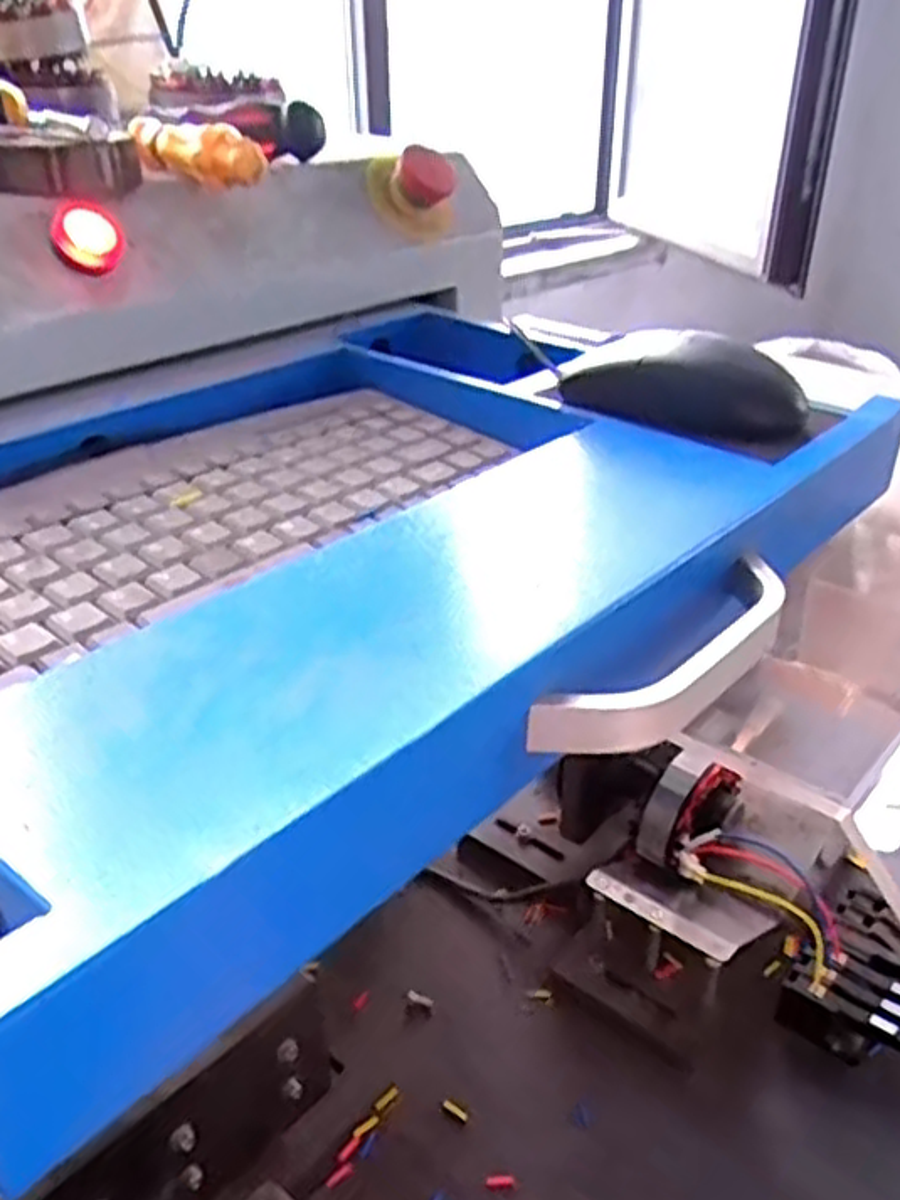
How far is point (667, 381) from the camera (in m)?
0.438
